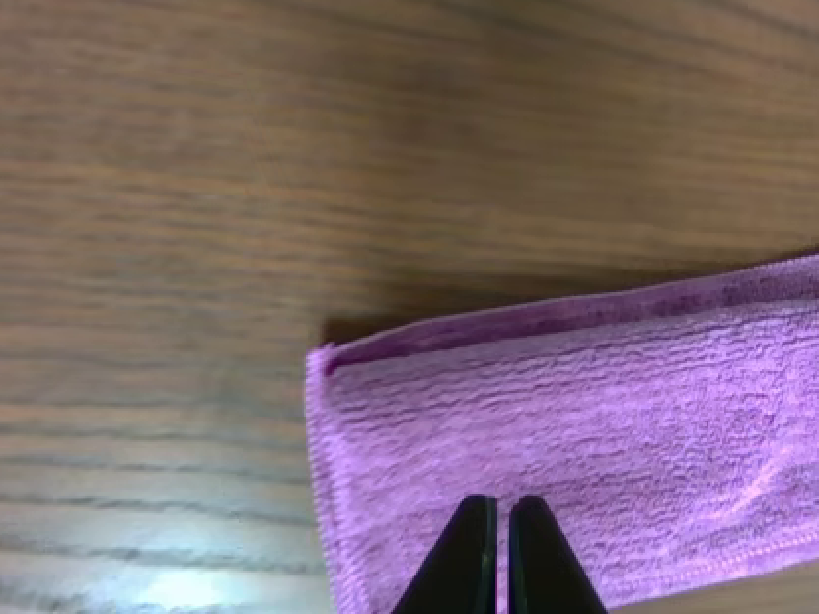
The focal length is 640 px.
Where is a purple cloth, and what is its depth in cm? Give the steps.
Position in the image: (752, 417)
Opposite edges: (699, 280), (749, 576)
Apparent size = √((749 − 699)² + (576 − 280)²) = 300 px
Actual size ≈ 10.7 cm
Depth = focal length × actual size ÷ apparent size = 640 × 10.7 ÷ 300 = 22.8 cm
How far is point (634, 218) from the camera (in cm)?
23.1
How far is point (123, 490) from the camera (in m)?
0.191
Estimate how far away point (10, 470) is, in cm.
18.4
